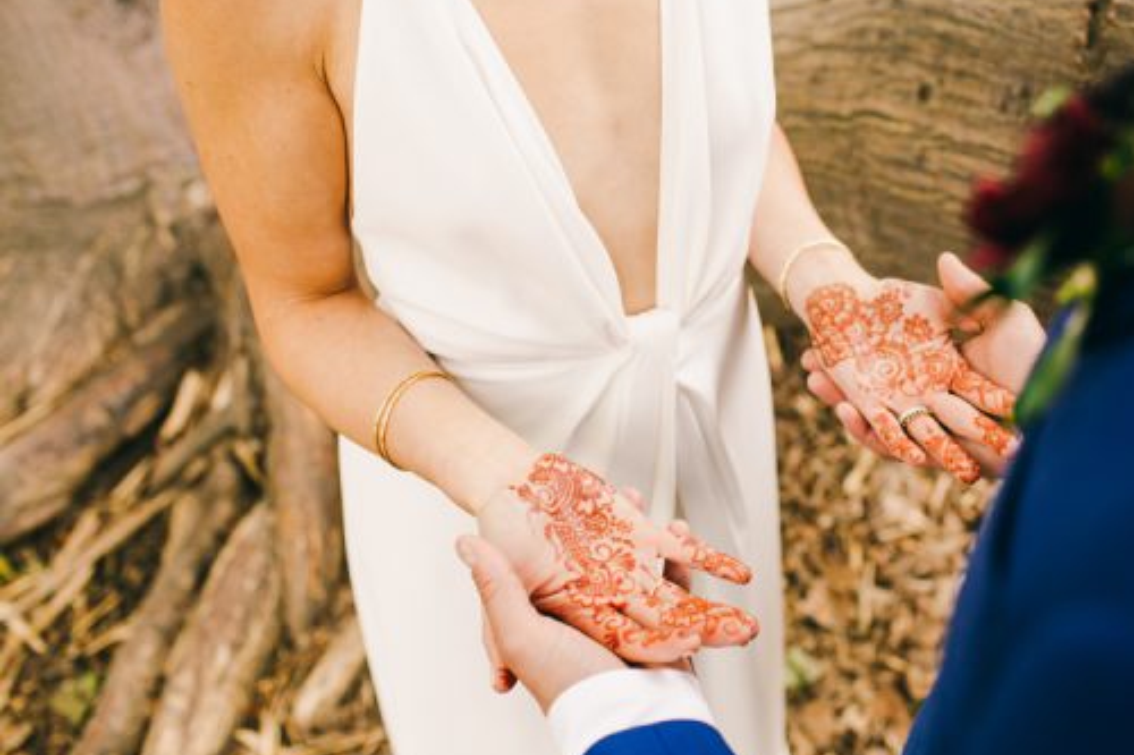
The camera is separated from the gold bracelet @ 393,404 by 88 cm.
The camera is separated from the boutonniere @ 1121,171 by 47 cm.
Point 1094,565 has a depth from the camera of 47 cm.
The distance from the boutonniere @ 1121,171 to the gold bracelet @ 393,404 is 52 cm.
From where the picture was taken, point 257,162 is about 81 cm away.
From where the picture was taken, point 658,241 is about 90 cm away.
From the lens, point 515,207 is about 83 cm away.
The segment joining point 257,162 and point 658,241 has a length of 23 cm.
